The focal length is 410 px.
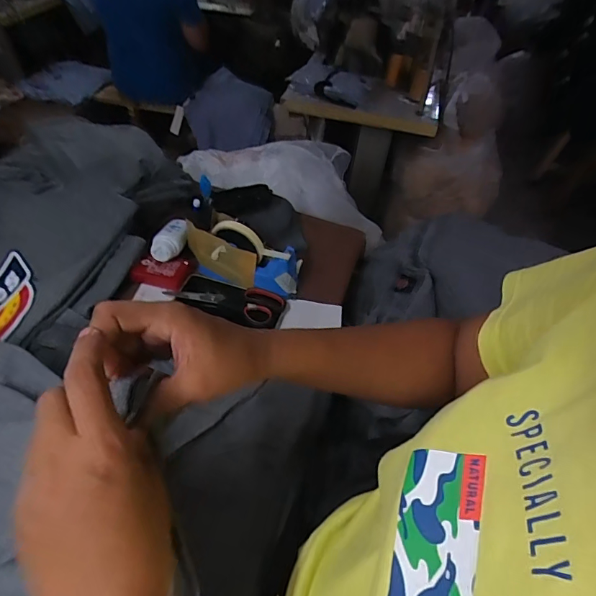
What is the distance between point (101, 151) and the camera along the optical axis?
0.743 metres

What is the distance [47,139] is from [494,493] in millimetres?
905

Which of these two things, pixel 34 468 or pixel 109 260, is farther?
pixel 109 260

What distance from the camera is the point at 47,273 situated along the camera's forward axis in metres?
0.600

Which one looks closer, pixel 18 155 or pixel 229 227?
pixel 229 227

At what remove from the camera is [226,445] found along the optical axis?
476 millimetres

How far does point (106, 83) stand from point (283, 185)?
1.420 metres

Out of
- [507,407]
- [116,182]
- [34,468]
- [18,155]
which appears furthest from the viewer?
[18,155]

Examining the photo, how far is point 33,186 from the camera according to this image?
645 millimetres

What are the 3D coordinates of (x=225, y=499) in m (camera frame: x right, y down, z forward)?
(-0.081, 0.226, 0.464)

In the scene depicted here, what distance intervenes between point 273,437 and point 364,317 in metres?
0.276

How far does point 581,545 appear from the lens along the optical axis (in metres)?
0.148

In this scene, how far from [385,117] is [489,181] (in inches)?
15.18

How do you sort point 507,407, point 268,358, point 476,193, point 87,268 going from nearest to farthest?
point 507,407, point 268,358, point 87,268, point 476,193

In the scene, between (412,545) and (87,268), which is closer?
(412,545)

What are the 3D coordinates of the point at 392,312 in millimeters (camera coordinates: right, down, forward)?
(158, 23, 689)

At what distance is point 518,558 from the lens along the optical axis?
163 mm

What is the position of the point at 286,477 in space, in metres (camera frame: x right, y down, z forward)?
(-0.013, 0.208, 0.478)

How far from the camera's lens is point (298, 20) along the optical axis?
1.611 meters

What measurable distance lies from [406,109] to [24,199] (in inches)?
44.74

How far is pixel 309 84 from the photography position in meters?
1.373

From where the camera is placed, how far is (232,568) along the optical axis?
454mm

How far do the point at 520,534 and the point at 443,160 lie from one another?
50.83 inches
